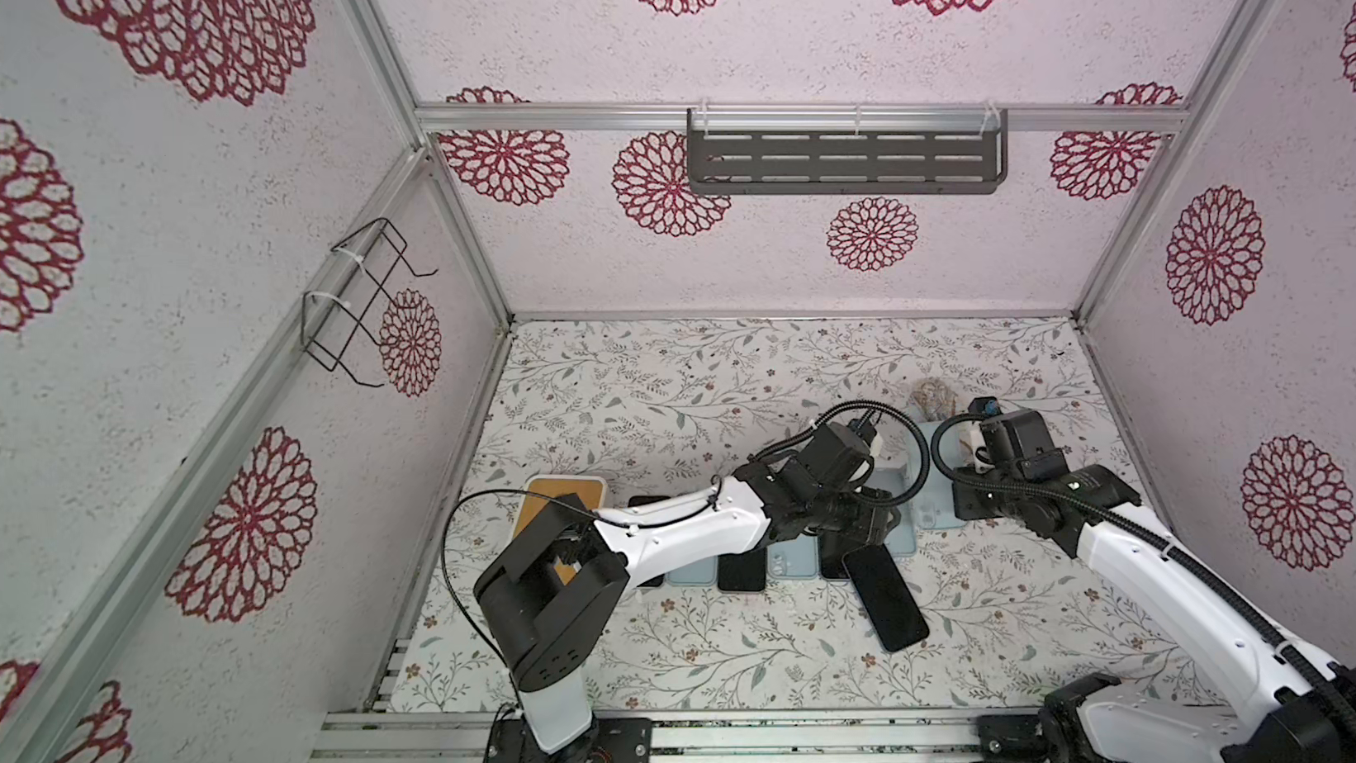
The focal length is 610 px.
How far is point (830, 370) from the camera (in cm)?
115.7
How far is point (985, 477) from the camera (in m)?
0.73
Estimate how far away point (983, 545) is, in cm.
93.7
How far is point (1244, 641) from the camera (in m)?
0.45
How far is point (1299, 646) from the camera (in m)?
0.44
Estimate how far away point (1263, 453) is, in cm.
85.0
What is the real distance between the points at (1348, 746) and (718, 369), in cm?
91.8
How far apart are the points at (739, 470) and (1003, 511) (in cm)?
30.2
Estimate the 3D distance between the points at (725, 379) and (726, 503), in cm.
56.4
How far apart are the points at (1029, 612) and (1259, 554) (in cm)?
32.9
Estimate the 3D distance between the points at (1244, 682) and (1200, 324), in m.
0.70
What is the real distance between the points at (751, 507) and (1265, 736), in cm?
41.1
